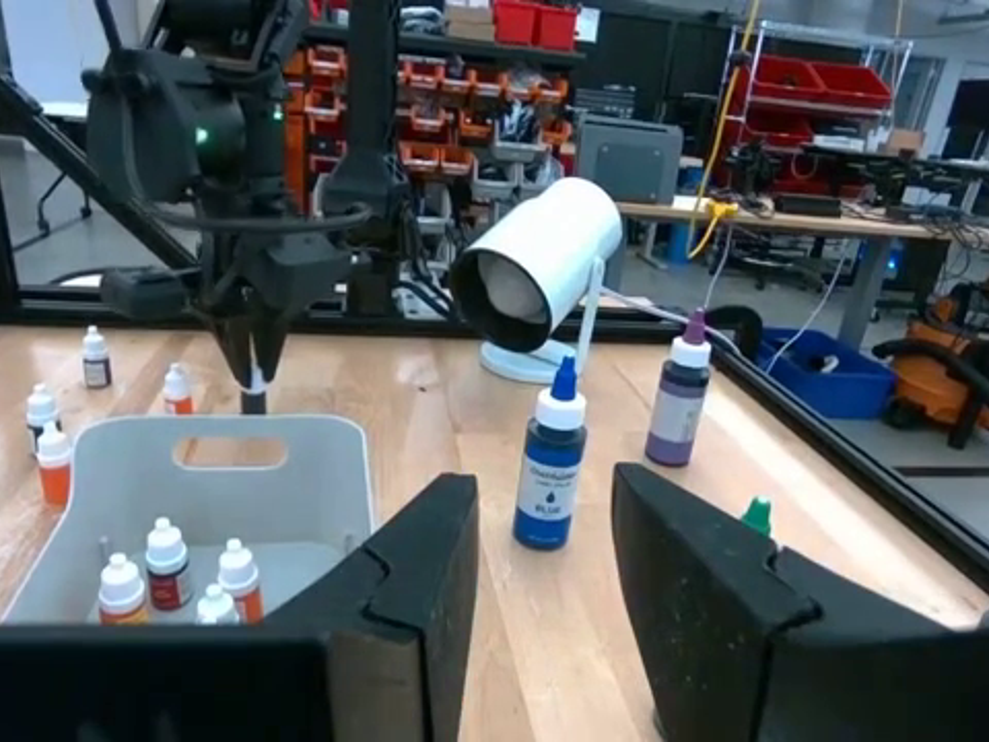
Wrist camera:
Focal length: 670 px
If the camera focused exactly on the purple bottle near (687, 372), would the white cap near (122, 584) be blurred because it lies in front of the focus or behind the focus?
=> In front of the focus.
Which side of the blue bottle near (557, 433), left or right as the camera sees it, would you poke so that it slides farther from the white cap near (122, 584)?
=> Left.
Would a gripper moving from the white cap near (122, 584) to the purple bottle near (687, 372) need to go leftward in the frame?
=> No.
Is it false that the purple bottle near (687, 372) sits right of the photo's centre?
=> No.
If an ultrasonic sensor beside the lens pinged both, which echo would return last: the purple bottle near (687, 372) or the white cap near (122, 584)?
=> The purple bottle.
